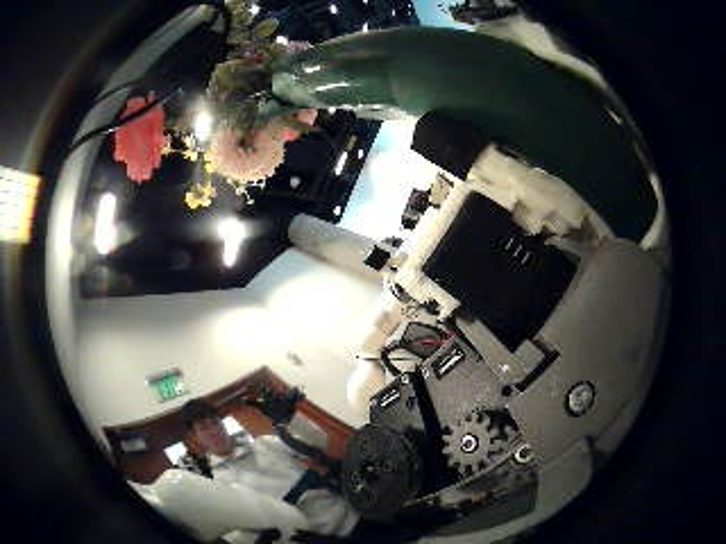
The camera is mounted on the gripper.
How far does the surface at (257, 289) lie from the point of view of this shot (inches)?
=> 99.6 inches
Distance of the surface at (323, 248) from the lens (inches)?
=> 115.1 inches
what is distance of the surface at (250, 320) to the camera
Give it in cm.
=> 193.2 centimeters
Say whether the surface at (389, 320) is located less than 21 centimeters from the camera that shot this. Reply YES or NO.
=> NO
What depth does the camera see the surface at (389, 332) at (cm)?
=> 46.7 centimeters
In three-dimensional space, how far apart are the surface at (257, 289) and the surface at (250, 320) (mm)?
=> 732 millimeters
